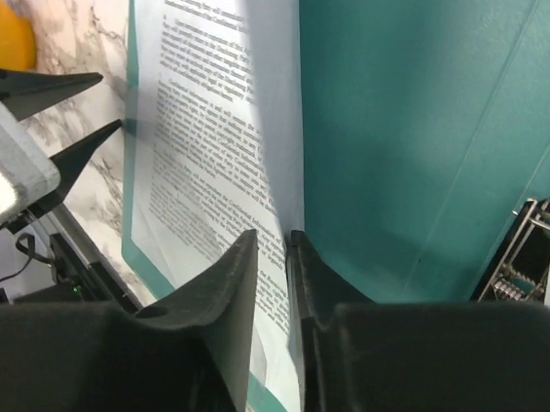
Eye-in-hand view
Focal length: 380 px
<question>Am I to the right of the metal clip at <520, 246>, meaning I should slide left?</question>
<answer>No.</answer>
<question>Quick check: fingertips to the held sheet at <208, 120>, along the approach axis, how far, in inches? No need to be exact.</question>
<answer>Approx. 4 in.</answer>
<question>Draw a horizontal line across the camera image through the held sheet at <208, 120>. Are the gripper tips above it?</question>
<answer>No.</answer>
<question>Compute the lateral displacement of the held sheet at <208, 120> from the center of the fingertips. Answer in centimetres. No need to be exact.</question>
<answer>4 cm to the left.</answer>
